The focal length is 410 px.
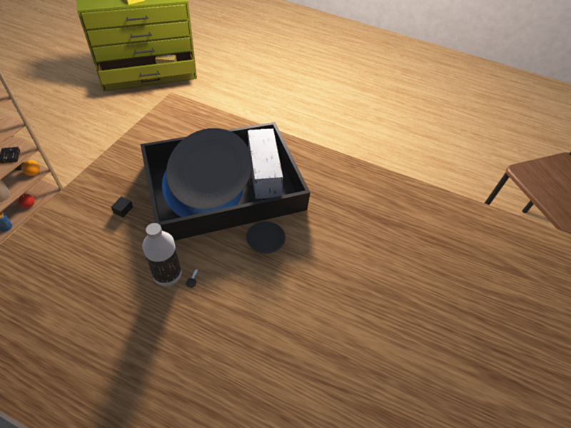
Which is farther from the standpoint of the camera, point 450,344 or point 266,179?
point 266,179

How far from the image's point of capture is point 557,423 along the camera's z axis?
0.834 meters

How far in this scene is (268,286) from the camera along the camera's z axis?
98.4cm

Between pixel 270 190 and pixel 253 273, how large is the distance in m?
0.227

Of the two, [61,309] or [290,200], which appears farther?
[290,200]

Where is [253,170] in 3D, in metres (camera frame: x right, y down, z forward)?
(-0.083, -0.112, 1.064)

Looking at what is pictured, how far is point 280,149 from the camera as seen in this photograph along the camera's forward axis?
1223 mm

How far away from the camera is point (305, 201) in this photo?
110.5cm

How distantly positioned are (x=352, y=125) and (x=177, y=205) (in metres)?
1.978

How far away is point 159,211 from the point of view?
43.23 inches

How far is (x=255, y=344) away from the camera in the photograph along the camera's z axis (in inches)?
35.18

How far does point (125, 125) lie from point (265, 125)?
69.01 inches

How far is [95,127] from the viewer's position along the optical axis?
263.1 cm

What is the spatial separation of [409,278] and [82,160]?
2.138m

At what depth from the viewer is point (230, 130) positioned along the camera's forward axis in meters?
1.214

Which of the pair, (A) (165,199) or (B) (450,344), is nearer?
(B) (450,344)

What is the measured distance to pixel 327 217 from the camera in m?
1.127

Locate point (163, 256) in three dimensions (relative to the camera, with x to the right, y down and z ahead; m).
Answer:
(-0.260, 0.091, 0.873)

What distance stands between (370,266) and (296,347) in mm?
288

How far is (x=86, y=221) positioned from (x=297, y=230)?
55.2cm

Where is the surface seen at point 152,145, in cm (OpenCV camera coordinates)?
(-37.6, -19.5, 115.5)
